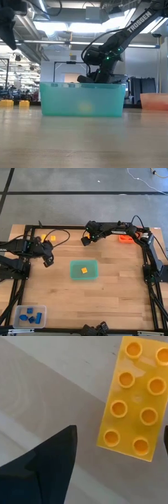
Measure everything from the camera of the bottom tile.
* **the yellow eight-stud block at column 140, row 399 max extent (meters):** 0.061
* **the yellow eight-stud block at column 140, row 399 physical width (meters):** 0.031
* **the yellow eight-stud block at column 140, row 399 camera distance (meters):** 0.094
